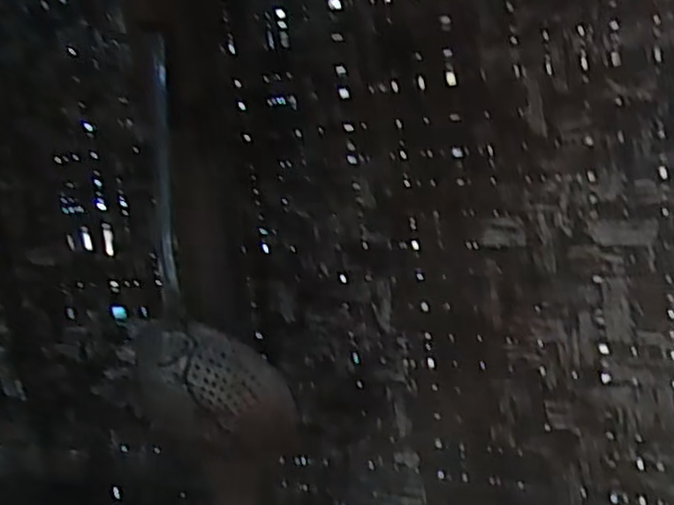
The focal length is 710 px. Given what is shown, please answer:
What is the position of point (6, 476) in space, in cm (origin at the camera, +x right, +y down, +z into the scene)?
(-47.8, 32.4, 102.3)

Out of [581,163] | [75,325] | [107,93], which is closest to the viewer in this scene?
[581,163]

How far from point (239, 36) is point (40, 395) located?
581 mm

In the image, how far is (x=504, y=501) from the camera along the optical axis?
817mm

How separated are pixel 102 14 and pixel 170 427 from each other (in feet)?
1.74

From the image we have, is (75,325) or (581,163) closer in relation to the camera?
(581,163)

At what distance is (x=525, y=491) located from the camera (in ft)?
2.64

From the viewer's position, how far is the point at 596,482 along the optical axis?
0.76 m

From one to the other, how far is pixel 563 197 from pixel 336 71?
0.28 m

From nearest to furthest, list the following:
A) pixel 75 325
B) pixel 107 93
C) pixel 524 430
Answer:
1. pixel 524 430
2. pixel 107 93
3. pixel 75 325

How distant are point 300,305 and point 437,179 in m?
0.23

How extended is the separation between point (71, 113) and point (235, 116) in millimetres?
235

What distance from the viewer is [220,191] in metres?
0.76

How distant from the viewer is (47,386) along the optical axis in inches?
39.65

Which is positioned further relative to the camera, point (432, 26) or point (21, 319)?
point (21, 319)

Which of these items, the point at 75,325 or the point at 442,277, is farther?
the point at 75,325

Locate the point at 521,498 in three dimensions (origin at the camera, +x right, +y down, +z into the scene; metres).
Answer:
(0.211, 0.281, 0.806)

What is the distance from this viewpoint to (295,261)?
856 mm

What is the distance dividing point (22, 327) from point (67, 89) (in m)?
0.34

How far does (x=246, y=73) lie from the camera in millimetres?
821

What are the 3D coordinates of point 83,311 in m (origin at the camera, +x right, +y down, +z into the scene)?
(-0.343, 0.080, 0.958)

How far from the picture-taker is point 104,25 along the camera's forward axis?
2.813 ft

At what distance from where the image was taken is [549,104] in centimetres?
71.2
